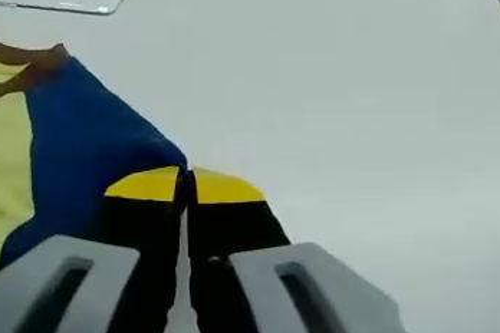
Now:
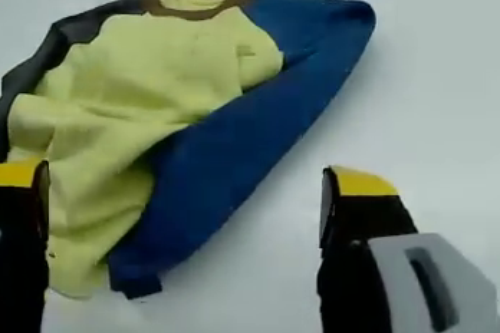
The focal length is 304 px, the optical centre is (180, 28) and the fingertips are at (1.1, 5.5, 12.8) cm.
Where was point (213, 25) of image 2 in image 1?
out of view
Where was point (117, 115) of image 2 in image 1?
out of view
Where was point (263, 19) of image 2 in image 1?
[45, 124]
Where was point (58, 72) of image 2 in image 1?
out of view
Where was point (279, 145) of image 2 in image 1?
out of view
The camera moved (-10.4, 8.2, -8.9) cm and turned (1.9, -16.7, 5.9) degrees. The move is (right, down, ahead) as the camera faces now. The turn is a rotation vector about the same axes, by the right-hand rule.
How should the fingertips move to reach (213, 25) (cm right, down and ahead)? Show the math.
In image 1: out of view, so can't triangulate
Estimated depth ≈ 29.2 cm
Right of the camera = (x − centre x) × depth / focal length = (213 − 180) × 29.2 / 304 = 3.2 cm
Down from the camera = (y − centre y) × depth / focal length = (25 − 28) × 29.2 / 304 = -0.3 cm
From the fingertips = (right, down, depth) − fingertips = (3.2, -0.3, 29.2) − (1.1, 5.5, 12.8) = (2.1, -5.8, 16.4) cm
Would closing now pinch that exact spot? no
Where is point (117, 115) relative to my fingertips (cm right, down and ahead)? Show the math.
In image 1: out of view, so can't triangulate
Estimated depth ≈ 19.1 cm
Right of the camera ≈ -4.2 cm
Down from the camera ≈ 5.7 cm
From the fingertips = (right, down, depth) − fingertips = (-4.2, 5.7, 19.1) − (1.1, 5.5, 12.8) = (-5.3, 0.2, 6.3) cm
Would closing now pinch that exact spot? no
